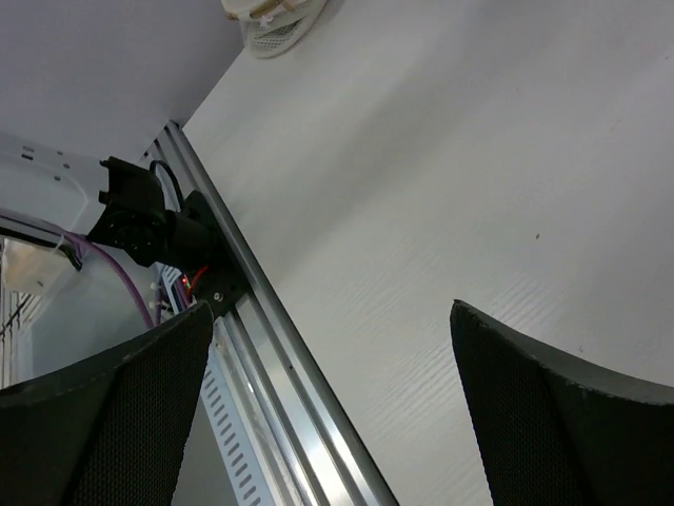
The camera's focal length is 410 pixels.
How far back from the spot at pixel [586, 89] is the aluminium rail at [275, 369] along the optical axis? Roughly is fine. Tell me briefly.
Around 0.09 metres deeper.
The spot at pixel [175, 475] and the spot at pixel [661, 225]: which one is nearer to the camera? Tell me briefly.
The spot at pixel [175, 475] is nearer.
How far away does the spot at pixel [220, 138] sit from the point where this was shot? Roughly is fine. Tell me briefly.
I'd estimate 0.60 metres.
Depth to the spot at pixel [80, 468], please. Roughly is fine. Tell me briefly.
I'd estimate 0.07 metres.
Depth to the spot at pixel [275, 106], please. Roughly is fine. Tell me briefly.
It's 0.54 metres away.
how far away is the spot at pixel [67, 99] from the camera in this shot
Roughly is fine. Tell me briefly.
The camera is 0.61 metres from the spot at pixel [67, 99].
Estimate the real-world distance between the spot at pixel [67, 99] and the aluminium rail at [275, 369]. Roughly is fine. Tell me briefly.
I get 0.53 metres.
